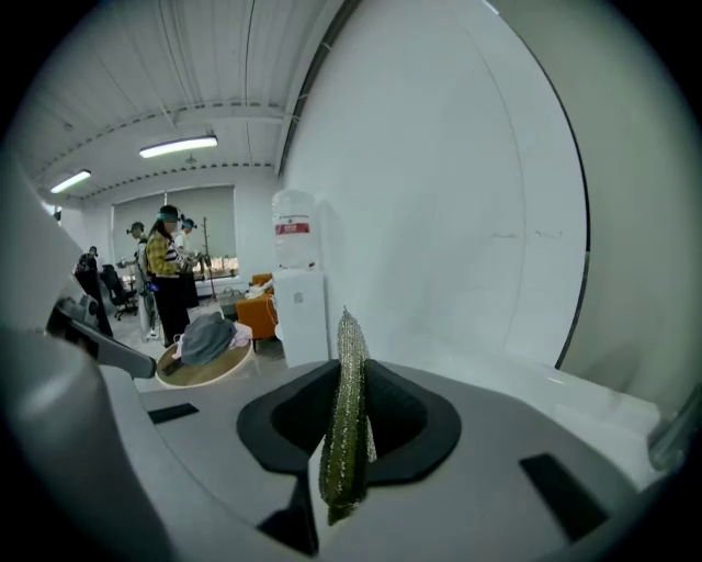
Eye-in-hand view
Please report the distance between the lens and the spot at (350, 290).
The camera is 73.8 centimeters from the spot at (350, 290).
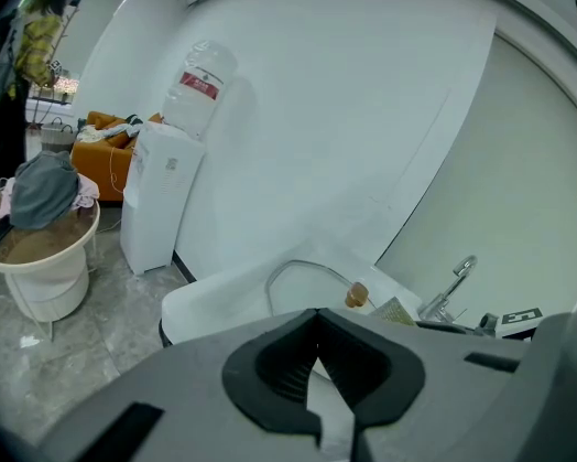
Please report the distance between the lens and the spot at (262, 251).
The camera is 73.7 centimeters from the spot at (262, 251).
